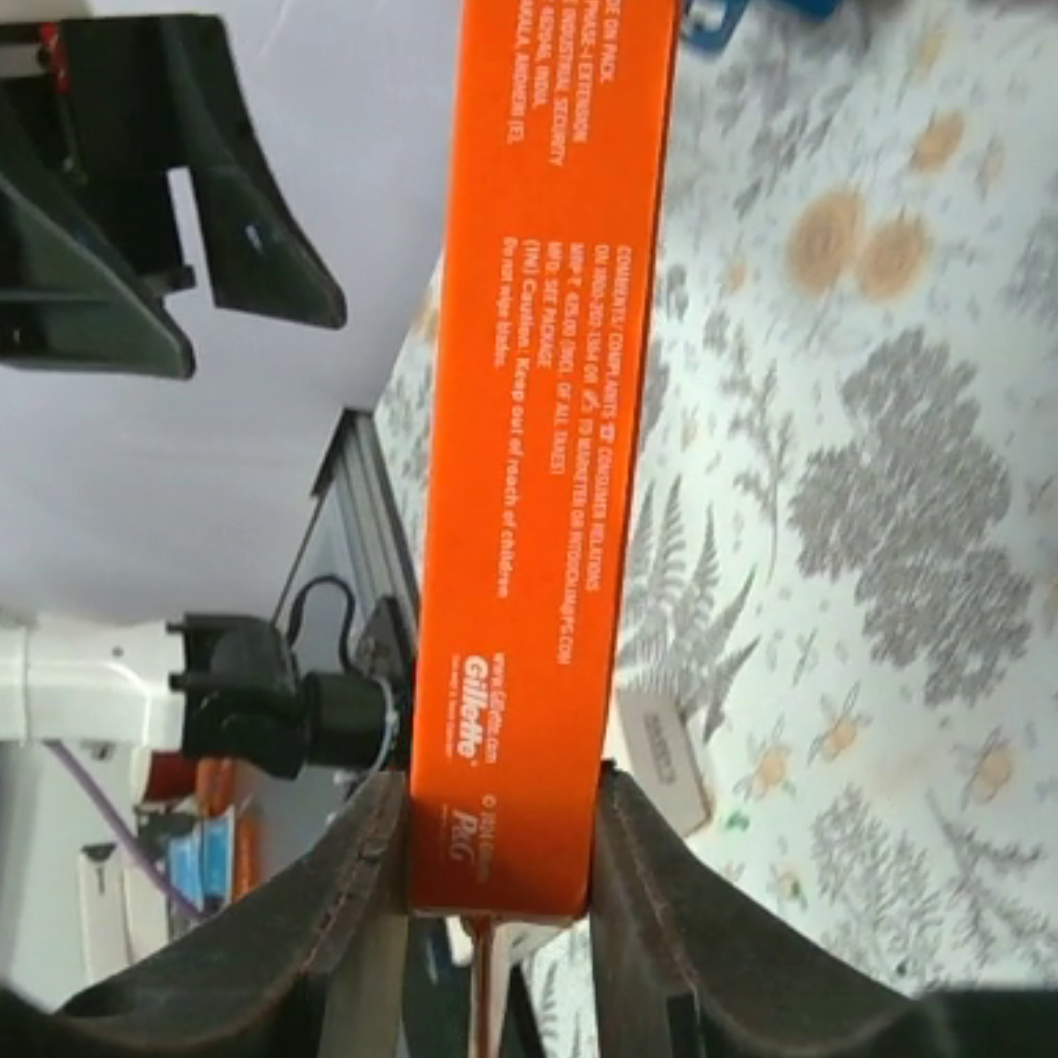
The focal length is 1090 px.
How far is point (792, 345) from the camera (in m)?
0.417
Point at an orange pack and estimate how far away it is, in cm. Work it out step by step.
Position in the image: (563, 59)
Edges: (432, 436), (633, 453)
Apparent size = √((633 - 432)² + (453 - 436)²) = 202 px
True size ≈ 2.3 cm
Distance = focal length × true size / apparent size = 1090 × 2.3 / 202 = 12.4 cm
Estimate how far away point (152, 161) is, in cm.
39.1
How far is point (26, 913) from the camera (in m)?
2.483
